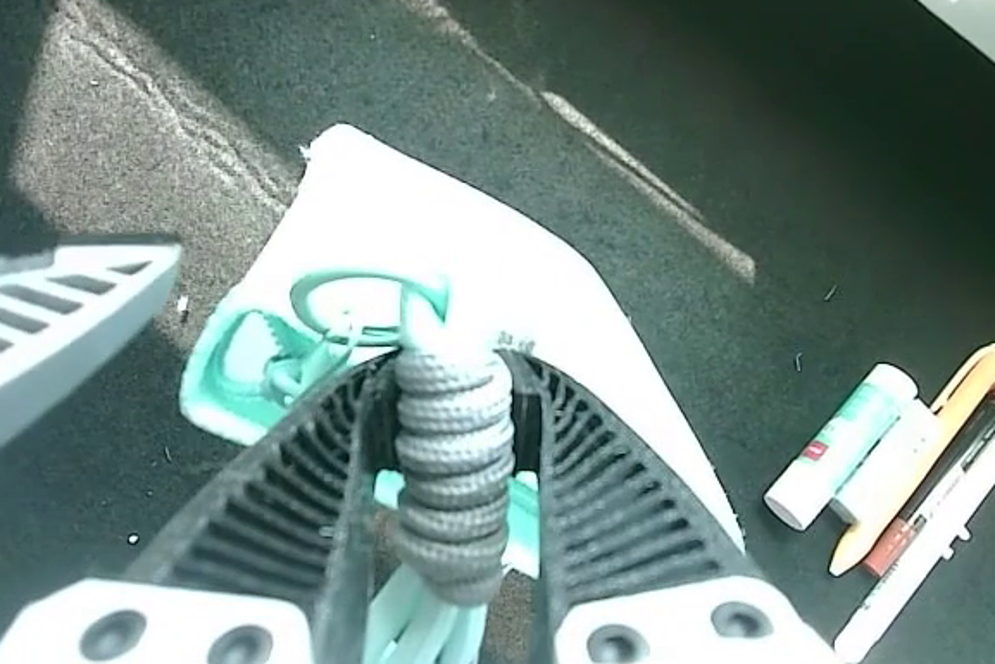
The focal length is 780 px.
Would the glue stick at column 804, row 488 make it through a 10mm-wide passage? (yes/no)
no
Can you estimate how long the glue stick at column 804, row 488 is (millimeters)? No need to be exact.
91
